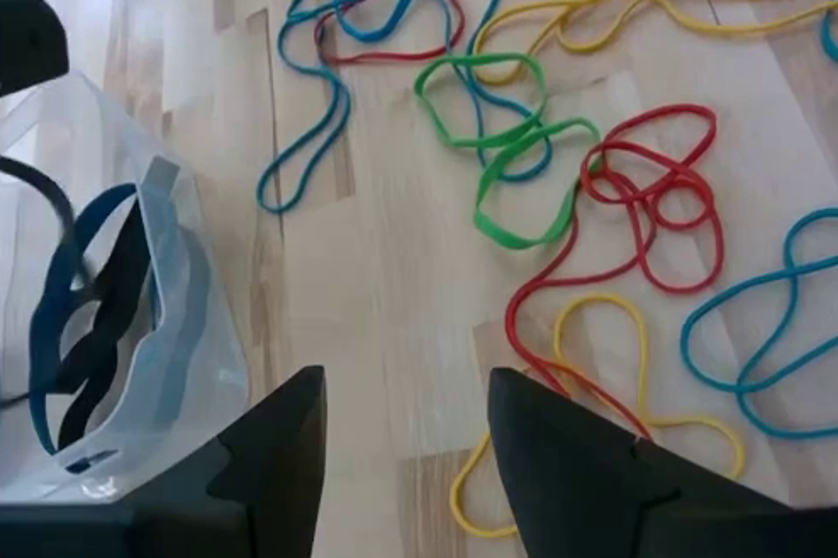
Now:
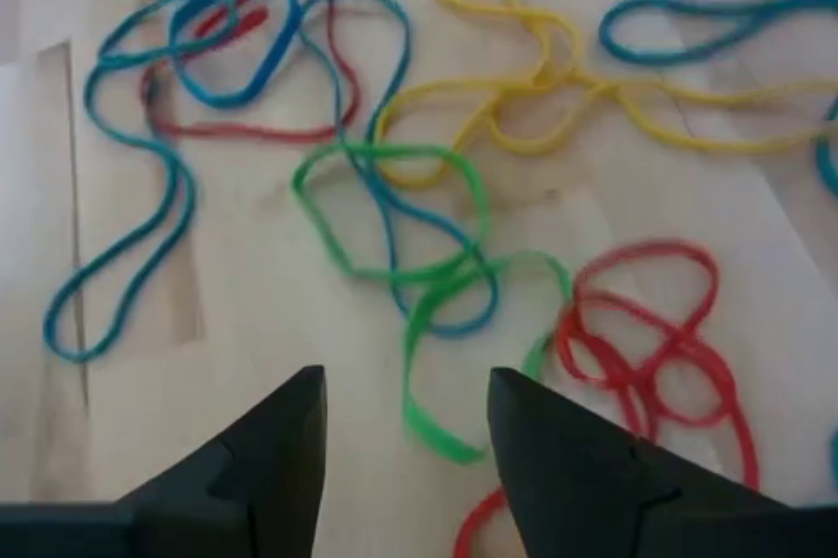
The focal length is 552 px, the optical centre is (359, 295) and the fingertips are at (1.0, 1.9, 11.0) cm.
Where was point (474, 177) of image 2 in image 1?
[541, 72]
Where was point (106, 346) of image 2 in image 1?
[294, 203]
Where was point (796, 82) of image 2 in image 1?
out of view
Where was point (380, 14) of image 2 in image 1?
out of view
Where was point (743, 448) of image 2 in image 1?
[717, 241]
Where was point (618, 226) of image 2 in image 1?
[646, 98]
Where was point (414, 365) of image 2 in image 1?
[488, 198]
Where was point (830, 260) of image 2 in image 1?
[812, 107]
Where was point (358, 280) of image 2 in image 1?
[456, 151]
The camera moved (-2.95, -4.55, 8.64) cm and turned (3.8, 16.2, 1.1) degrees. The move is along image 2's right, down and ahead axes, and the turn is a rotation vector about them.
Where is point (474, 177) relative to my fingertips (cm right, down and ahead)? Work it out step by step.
Match in image 1: (541, 72)
Lens distortion: small
With the camera's turn undone = (541, 72) rotated by (-3.8, -16.2, -1.1) degrees = (373, 121)
Shift in x = 373 − 474 = -101 px
Pixels from centre = 373 − 359 = 14 px
Depth = (focal length × move right − pixels from centre × move ahead) / shift = (552 × (-2.95) − 14 × 8.64) / (-101) = (-1628.4 − 120.96) / (-101) = -1749.36 / (-101) = 17.3 cm
Right of the camera = (x − centre x) × depth / focal length = (474 − 359) × 17.3 / 552 = 3.6 cm
Down from the camera = (y − centre y) × depth / focal length = (177 − 295) × 17.3 / 552 = -3.7 cm
Offset = (right, down, depth) − fingertips = (3.6, -3.7, 17.3) − (1.0, 1.9, 11.0) = (2.6, -5.6, 6.3) cm
Between the fingers? no
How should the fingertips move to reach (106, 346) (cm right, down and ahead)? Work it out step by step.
Match in image 1: (294, 203)
Lens distortion: small
With the camera's turn undone = (294, 203) rotated by (-3.8, -16.2, -1.1) degrees = (125, 238)
Shift in y = 238 − 346 = -108 px
Pixels from centre = 238 − 295 = -57 px
Depth = (focal length × move down − pixels from centre × move ahead) / shift = (552 × (-4.55) − (-57) × 8.64) / (-108) = (-2511.6 − (-492.48)) / (-108) = -2019.12 / (-108) = 18.7 cm
Right of the camera = (x − centre x) × depth / focal length = (106 − 359) × 18.7 / 552 = -8.6 cm
Down from the camera = (y − centre y) × depth / focal length = (346 − 295) × 18.7 / 552 = 1.7 cm
Offset = (right, down, depth) − fingertips = (-8.6, 1.7, 18.7) − (1.0, 1.9, 11.0) = (-9.6, -0.2, 7.7) cm
Between the fingers? no
